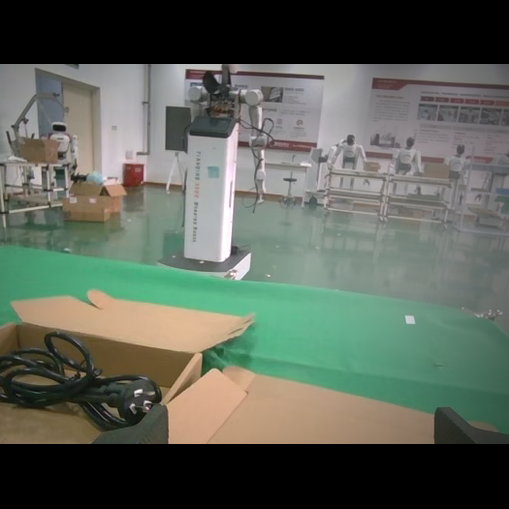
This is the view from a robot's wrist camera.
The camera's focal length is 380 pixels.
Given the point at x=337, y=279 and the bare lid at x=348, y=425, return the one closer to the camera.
Depth-wise, of the point at x=337, y=279 and the bare lid at x=348, y=425, the nearer is the bare lid at x=348, y=425.
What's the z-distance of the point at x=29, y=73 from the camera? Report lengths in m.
Relative to the camera, the point at x=29, y=73 sits at a depth of 5.31 m.
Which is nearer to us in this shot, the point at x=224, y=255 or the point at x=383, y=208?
The nearer to the camera, of the point at x=224, y=255 and the point at x=383, y=208, is the point at x=224, y=255.
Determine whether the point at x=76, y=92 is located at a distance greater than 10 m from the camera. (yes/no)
no
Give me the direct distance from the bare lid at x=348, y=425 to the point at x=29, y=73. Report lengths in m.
The distance separating the bare lid at x=348, y=425 and the point at x=29, y=73 is roughly 6.42 m.
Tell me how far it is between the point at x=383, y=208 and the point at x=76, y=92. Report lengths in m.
The 3D distance between the point at x=383, y=208 and the point at x=76, y=92 comes to 5.09 m.
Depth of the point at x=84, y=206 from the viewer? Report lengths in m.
The photo places the point at x=84, y=206 at a depth of 4.91 m.
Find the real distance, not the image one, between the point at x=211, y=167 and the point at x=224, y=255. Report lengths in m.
The distance of the point at x=211, y=167 from the point at x=224, y=255 is about 0.62 m.
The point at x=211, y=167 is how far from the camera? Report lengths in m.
The distance between the lens and the point at x=211, y=167 is 2.50 m.
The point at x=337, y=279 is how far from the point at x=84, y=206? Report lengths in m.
The distance from the point at x=84, y=206 to the point at x=337, y=279 is 3.40 m.
